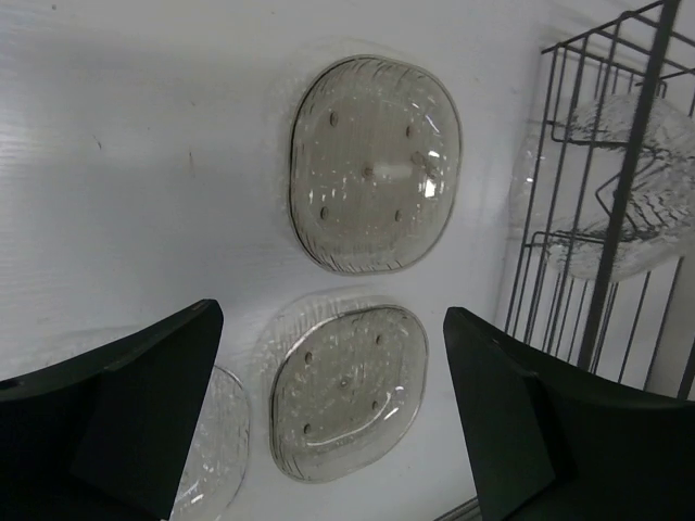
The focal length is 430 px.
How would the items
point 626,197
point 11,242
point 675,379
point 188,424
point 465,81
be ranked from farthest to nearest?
point 675,379 → point 465,81 → point 626,197 → point 11,242 → point 188,424

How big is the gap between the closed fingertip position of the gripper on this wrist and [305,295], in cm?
15.4

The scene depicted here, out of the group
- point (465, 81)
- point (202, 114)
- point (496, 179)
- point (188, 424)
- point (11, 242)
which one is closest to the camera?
point (188, 424)

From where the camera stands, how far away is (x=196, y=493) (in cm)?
29.4

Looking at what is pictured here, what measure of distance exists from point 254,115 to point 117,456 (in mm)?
209

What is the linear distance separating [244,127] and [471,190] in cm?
20.4

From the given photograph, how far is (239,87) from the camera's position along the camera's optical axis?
0.795 ft

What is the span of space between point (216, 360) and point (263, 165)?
0.425ft

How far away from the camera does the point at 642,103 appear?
0.913ft

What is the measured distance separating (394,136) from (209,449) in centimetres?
25.6

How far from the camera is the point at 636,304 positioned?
23.92 inches

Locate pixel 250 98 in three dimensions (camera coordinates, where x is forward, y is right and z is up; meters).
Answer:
(0.247, -0.057, 0.097)

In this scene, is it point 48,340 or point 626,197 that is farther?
point 626,197

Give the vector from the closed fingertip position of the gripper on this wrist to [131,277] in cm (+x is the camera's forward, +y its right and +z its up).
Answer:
(8.8, -11.4, 0.9)

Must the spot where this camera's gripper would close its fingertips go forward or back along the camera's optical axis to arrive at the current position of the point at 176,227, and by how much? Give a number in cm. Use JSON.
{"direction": "forward", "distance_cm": 9.4}

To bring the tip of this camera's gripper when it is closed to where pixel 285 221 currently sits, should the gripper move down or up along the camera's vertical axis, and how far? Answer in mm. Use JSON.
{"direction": "up", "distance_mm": 44}

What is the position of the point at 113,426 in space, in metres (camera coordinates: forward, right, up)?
(0.084, -0.047, -0.032)

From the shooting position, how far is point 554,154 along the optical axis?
1.330 ft

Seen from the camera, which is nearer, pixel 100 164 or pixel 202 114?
pixel 100 164

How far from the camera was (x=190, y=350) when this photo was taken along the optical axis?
0.125 metres

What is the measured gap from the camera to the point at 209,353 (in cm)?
14.2

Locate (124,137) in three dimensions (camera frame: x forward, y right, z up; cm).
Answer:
(21.8, -11.5, 6.6)

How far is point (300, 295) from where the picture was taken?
11.80 inches

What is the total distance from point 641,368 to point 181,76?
2.519 ft

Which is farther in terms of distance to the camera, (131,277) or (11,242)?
(131,277)

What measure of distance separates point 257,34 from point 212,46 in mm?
28

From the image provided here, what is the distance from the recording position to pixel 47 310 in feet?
0.717
